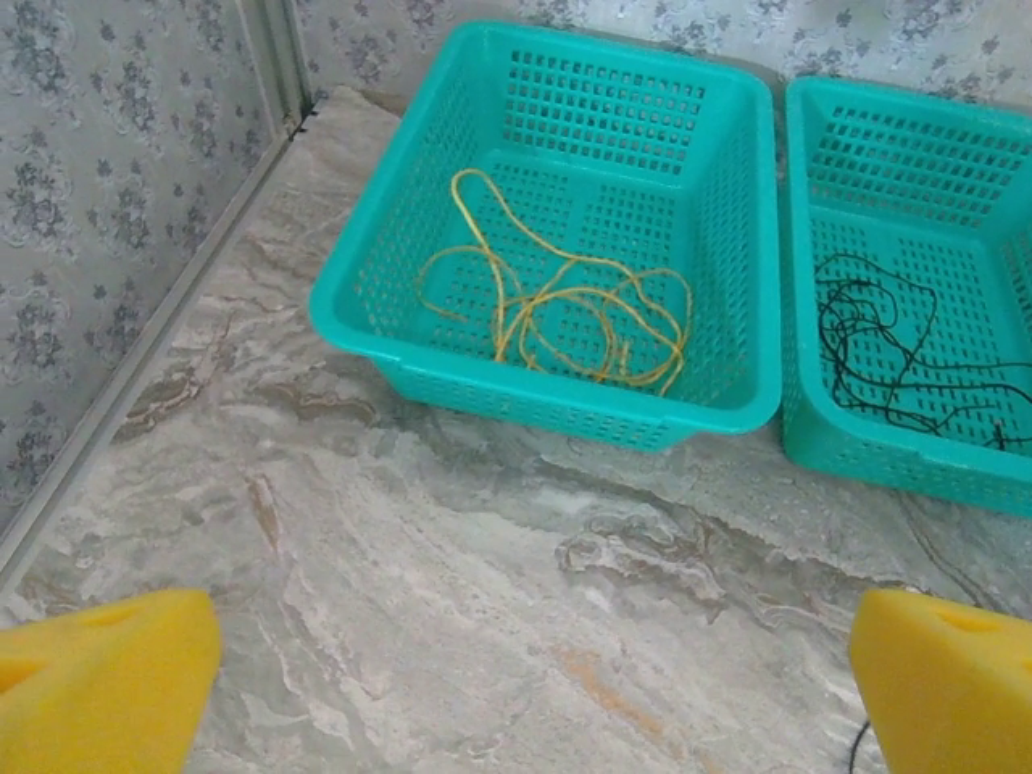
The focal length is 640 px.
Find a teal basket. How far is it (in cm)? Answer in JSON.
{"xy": [632, 153], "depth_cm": 56.8}
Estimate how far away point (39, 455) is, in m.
0.43
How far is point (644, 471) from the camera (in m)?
0.42
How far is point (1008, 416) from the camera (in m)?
0.47
